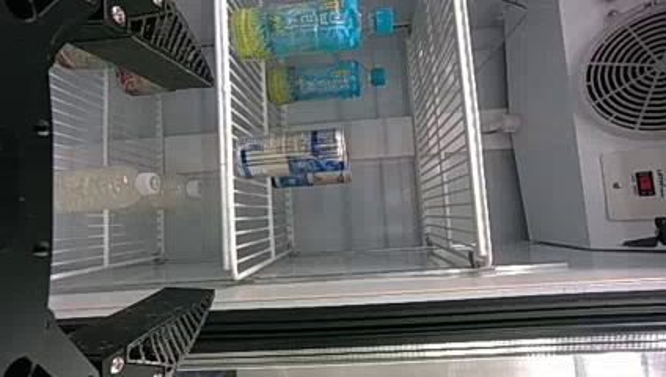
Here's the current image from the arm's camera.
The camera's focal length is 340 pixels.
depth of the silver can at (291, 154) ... 0.408 metres
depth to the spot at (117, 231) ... 0.638 metres
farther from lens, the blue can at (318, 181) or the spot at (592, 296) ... the blue can at (318, 181)
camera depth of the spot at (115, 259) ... 0.625 metres
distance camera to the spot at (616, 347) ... 0.243 metres
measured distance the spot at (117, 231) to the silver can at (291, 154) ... 0.445 metres
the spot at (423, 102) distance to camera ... 0.635 metres
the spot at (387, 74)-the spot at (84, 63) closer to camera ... the spot at (84, 63)
